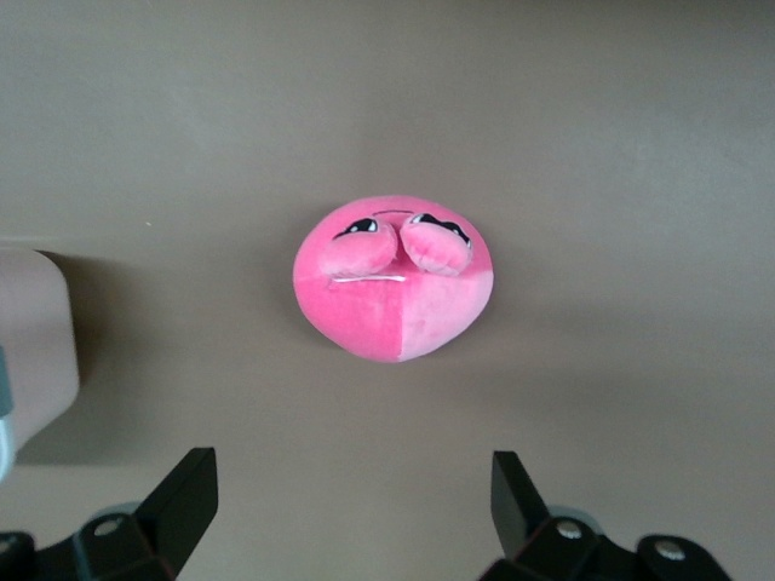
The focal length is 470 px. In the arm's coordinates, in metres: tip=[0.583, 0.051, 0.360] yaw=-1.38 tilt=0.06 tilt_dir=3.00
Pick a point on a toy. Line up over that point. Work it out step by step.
Toy: at (394, 269)
Going straight down, the gripper lands at: (380, 316)
Offset right in the picture ≈ 0.011 m
Offset up in the picture ≈ 0.042 m
Picture right, in the arm's axes = (cos(yaw), sin(yaw)) = (cos(-1.38), sin(-1.38)) = (0.190, -0.982)
Picture up, in the arm's axes = (-sin(yaw), cos(yaw)) = (0.982, 0.190)
Move = offset right * picture right + offset up * picture up = 0.011 * (0.190, -0.982) + 0.042 * (0.982, 0.190) = (0.043, -0.003) m
Target = tip + move = (0.583, 0.051) + (0.043, -0.003) = (0.626, 0.048) m
Length of the move = sqrt(0.043^2 + (-0.003)^2) = 0.043 m
Lined up before the move (within 0.02 m)? 0.043 >= 0.02, so no
